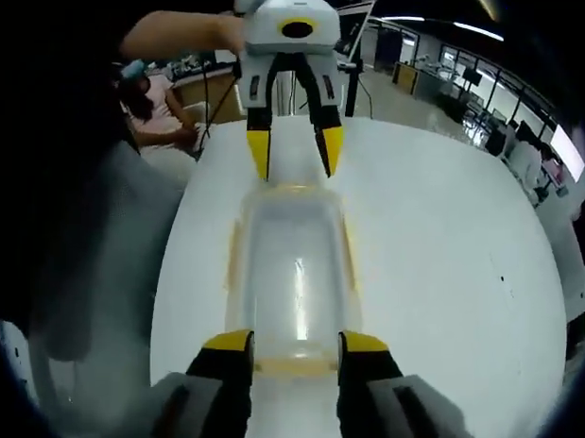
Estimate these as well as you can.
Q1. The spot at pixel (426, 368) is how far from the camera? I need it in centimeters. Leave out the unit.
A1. 14.8

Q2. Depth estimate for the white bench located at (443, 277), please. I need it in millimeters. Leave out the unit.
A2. 221

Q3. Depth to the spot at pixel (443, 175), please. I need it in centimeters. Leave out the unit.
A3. 36.6

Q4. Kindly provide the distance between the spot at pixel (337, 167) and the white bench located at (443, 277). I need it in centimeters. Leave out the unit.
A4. 26.3

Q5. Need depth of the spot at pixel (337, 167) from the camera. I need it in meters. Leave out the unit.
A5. 0.357

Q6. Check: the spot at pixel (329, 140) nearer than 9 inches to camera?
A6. Yes.

